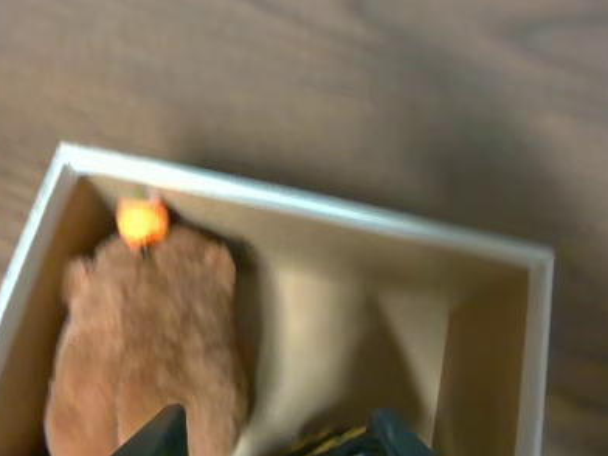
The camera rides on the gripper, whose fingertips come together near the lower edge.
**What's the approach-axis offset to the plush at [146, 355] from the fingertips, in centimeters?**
roughly 7.2 centimeters

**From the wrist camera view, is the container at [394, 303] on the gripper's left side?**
no

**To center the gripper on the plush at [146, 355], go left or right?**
left

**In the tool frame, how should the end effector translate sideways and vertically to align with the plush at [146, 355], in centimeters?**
left by 4.4 centimeters / down by 3.0 centimeters

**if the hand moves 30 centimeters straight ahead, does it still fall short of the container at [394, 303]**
no

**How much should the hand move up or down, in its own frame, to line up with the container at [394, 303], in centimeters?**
down by 6.3 centimeters

